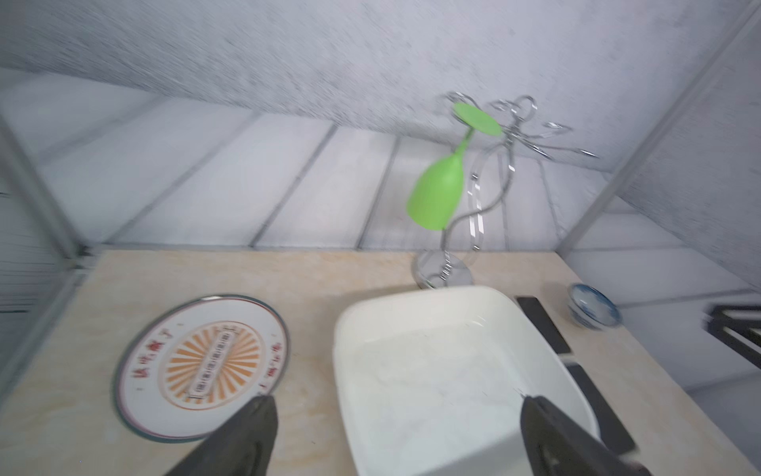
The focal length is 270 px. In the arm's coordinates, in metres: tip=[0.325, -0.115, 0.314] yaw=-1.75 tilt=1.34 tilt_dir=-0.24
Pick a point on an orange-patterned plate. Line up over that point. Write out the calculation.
Orange-patterned plate: pixel (201, 367)
Where the gripper would land: below the picture
Offset right in the picture: about -0.172 m
Offset up in the picture: about 0.127 m
Picture right, in the arm's axes = (cos(yaw), sin(yaw)) = (cos(-1.75), sin(-1.75)) = (-0.178, -0.984)
Picture up, in the arm's axes = (-sin(yaw), cos(yaw)) = (0.984, -0.178)
Move = offset right * picture right + offset up * picture up = -0.172 * (-0.178, -0.984) + 0.127 * (0.984, -0.178) = (0.156, 0.147) m
New position = tip + move = (0.325, -0.115) + (0.156, 0.147) = (0.481, 0.032) m
Length of the move = sqrt(0.156^2 + 0.147^2) = 0.214 m
Lined up to begin with (within 0.02 m)? 0.214 >= 0.02, so no
